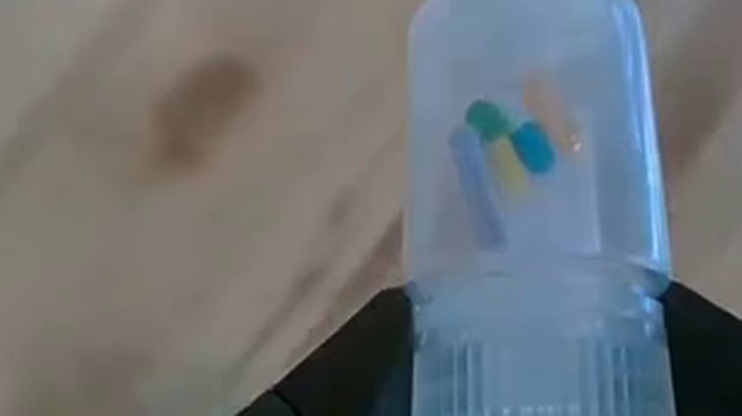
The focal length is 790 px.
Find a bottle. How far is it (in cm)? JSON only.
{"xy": [538, 263], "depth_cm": 9.3}
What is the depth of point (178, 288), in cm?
20.8
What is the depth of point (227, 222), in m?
0.211
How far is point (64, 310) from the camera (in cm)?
19.4
